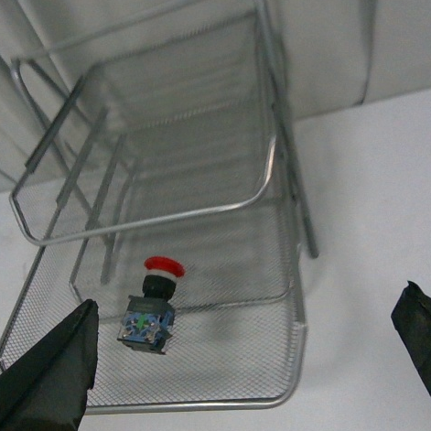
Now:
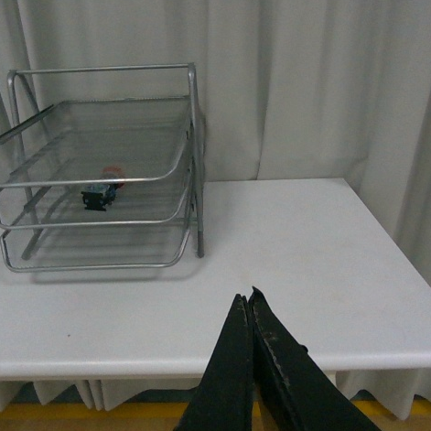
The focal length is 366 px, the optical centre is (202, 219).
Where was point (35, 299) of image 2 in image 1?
hidden
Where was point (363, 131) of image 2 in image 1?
out of view
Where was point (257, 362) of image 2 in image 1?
on the gripper
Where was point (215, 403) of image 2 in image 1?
on the gripper
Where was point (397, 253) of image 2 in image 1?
out of view
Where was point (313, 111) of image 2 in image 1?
out of view
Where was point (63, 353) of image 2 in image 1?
out of view
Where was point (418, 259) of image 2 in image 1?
out of view
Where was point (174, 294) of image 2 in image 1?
hidden
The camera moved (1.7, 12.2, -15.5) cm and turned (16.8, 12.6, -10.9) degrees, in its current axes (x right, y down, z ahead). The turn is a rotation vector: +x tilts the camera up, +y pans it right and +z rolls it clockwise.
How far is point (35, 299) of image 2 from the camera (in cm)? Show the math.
Match in image 1: hidden, so can't triangulate
Depth ≈ 49.0 cm
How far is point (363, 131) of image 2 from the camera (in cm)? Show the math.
Match in image 1: out of view, so can't triangulate
Depth ≈ 71.4 cm
